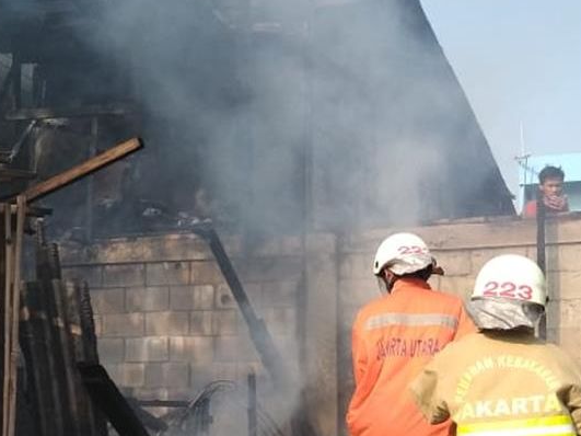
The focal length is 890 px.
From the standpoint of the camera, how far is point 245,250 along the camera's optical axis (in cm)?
973

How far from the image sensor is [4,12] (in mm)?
11783

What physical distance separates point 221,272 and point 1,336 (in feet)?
16.7

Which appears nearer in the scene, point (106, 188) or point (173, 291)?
point (173, 291)

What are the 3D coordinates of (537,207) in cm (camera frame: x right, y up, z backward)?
(240, 9, -873)

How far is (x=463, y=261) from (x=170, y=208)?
14.3 ft

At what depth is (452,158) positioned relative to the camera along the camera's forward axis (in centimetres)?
1612

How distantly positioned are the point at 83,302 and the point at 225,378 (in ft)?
13.8

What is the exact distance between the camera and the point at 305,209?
33.5ft

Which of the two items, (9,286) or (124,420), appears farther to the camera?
(124,420)

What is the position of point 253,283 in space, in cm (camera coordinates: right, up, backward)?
(-41, -71, -966)

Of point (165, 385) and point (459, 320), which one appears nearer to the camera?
point (459, 320)

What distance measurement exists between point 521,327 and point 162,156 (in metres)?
9.14

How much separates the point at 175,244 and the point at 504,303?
267 inches

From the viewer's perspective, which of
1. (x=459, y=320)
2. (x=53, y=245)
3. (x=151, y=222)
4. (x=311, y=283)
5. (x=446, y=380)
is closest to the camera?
(x=446, y=380)

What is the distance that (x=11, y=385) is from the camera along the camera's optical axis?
458 cm

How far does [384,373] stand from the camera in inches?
176

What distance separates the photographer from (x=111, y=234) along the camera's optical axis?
11.4 meters

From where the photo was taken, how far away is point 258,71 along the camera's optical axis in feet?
38.7

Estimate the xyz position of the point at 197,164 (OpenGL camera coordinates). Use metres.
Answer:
(-1.25, 0.70, -12.05)

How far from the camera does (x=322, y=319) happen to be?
9282mm

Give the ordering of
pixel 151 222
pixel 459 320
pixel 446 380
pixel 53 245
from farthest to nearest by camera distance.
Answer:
pixel 151 222, pixel 53 245, pixel 459 320, pixel 446 380

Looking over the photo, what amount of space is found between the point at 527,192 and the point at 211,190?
1901 centimetres
